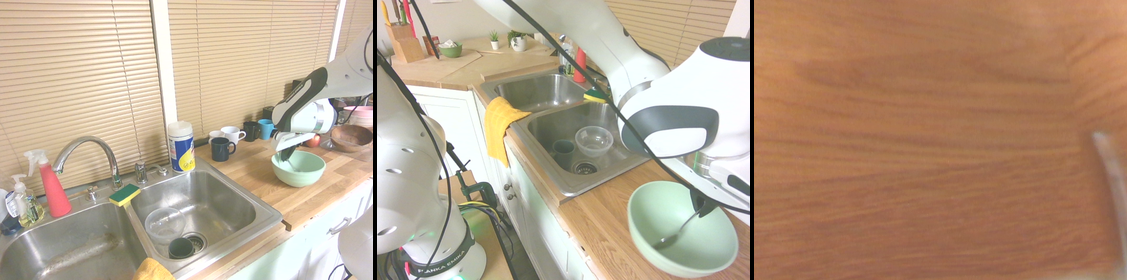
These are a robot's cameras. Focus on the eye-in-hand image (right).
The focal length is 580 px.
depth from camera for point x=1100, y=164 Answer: Approximately 22.2 cm.
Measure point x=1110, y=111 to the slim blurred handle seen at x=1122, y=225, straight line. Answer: Approximately 4.5 cm.
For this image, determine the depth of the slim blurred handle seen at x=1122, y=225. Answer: Approximately 21.6 cm.
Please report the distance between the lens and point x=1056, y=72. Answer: Approximately 23.2 cm.
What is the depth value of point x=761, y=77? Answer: Approximately 23.3 cm.
